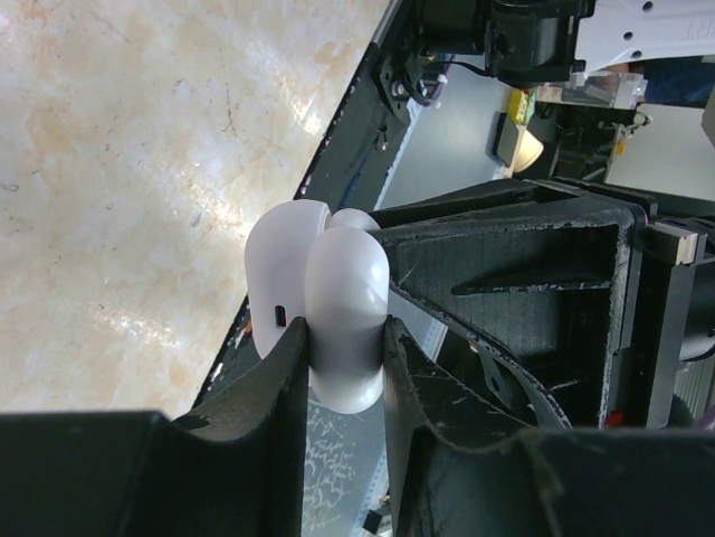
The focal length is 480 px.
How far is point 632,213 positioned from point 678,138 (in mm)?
6024

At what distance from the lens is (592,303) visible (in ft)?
0.53

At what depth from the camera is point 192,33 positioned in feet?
0.83

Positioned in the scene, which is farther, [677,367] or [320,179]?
[320,179]

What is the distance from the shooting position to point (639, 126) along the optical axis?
552.9 cm

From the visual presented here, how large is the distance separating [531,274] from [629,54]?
321 millimetres

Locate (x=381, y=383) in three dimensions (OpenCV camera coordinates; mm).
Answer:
(7, 35, 149)

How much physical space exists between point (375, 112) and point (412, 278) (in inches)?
12.85

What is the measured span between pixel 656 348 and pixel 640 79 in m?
0.94

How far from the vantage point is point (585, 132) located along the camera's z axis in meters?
5.83

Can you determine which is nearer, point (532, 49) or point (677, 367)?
point (677, 367)

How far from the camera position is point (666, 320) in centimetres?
15.7

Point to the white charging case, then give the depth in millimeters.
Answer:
(342, 313), 130 millimeters

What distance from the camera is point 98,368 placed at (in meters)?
0.26

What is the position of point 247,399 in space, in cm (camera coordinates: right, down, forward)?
(-2.0, 2.3, 8.6)

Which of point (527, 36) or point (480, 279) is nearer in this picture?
point (480, 279)

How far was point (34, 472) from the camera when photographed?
0.100 ft

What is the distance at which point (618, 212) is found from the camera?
14.9 centimetres
